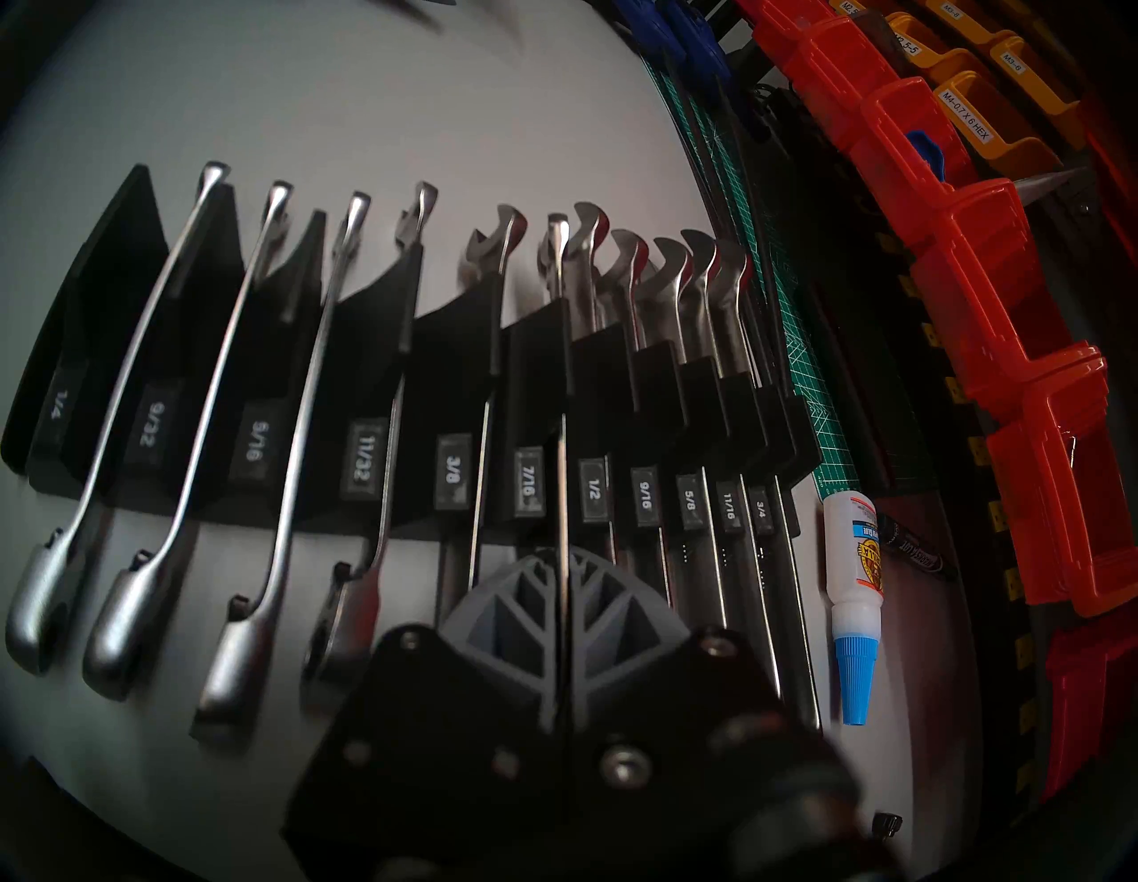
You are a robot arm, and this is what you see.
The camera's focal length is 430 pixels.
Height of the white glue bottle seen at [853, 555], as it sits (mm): 21
